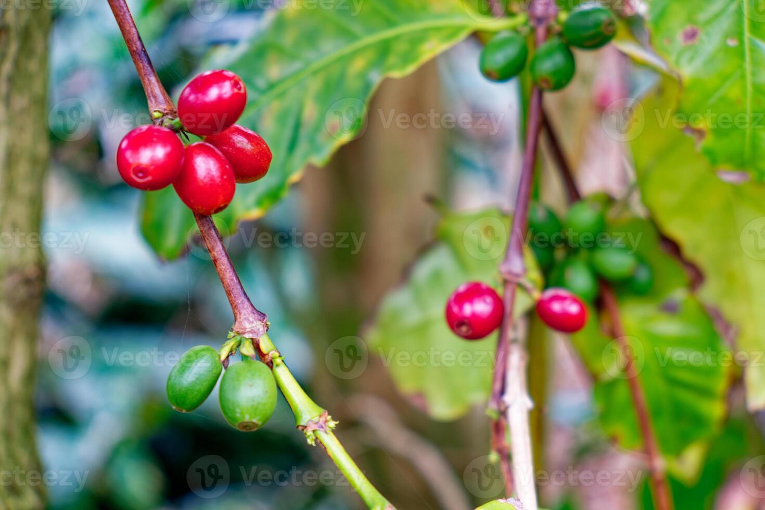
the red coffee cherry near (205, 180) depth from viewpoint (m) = 0.187
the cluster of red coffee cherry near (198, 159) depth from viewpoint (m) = 0.190
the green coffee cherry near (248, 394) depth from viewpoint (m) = 0.184
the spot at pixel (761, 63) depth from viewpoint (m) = 0.255
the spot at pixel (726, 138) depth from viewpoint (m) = 0.257
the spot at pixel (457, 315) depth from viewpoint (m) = 0.249
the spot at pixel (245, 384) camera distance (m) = 0.185
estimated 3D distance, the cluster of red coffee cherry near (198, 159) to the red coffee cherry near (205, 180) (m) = 0.005
